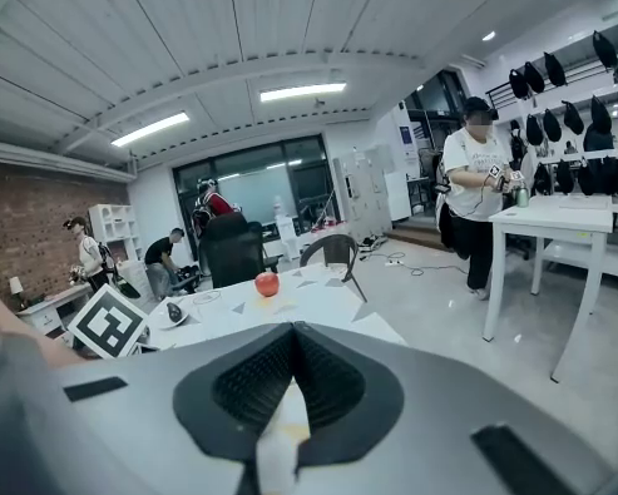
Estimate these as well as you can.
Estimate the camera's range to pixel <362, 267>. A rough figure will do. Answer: Close to 2.6 m.
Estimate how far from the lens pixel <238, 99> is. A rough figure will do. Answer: Estimated at 2.3 m.
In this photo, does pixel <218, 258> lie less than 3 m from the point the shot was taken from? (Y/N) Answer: Y
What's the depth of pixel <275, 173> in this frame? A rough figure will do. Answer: Estimated at 3.9 m.
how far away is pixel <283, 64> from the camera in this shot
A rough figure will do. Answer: Depth: 1.7 m.
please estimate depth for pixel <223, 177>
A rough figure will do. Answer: That's 3.7 m.
